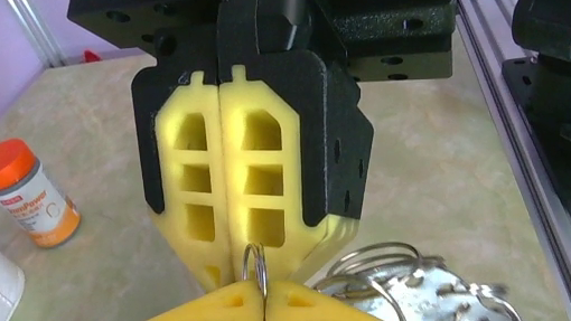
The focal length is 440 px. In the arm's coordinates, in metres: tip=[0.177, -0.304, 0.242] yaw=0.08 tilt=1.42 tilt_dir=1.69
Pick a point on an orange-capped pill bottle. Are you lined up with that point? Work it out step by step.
Orange-capped pill bottle: pixel (9, 171)
Where the gripper would land if lowered vertically: (264, 274)
Gap right in the image ≈ -0.268 m
Gap up in the image ≈ 0.227 m
Image right, in the arm's axes = (cos(yaw), sin(yaw)) = (cos(0.08), sin(0.08)) = (0.997, 0.080)
Image up, in the arm's axes = (-sin(yaw), cos(yaw)) = (-0.080, 0.997)
Move = gap right * image right + gap up * image up = -0.268 * (0.997, 0.080) + 0.227 * (-0.080, 0.997) = (-0.285, 0.205) m
Target = tip + move = (0.177, -0.304) + (-0.285, 0.205) = (-0.108, -0.099) m
Distance to move = sqrt((-0.285)^2 + 0.205^2) = 0.351 m
Lined up (within 0.02 m)? 0.351 >= 0.02, so no
